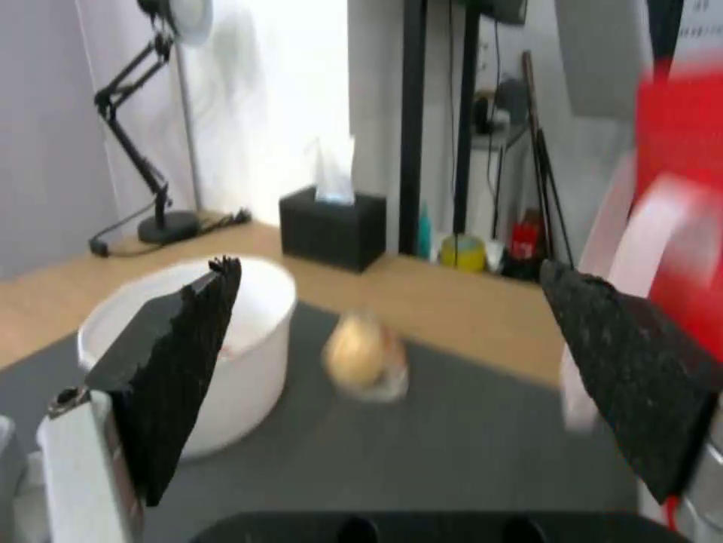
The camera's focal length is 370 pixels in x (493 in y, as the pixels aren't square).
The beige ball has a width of 83 mm.
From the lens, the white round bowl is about 397 mm away.
